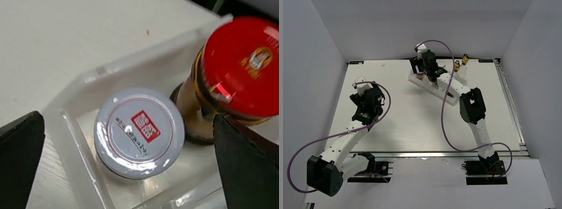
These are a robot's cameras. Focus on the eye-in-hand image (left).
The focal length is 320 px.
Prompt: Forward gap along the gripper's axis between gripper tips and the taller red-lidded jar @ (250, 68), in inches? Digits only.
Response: 1.8

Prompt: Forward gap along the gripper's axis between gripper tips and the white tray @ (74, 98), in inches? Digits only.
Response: 2.6

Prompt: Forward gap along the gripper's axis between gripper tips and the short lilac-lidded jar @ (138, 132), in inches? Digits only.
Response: 1.1

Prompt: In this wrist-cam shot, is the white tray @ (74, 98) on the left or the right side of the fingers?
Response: left

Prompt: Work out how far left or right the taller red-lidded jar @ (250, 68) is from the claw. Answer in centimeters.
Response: right by 7.1

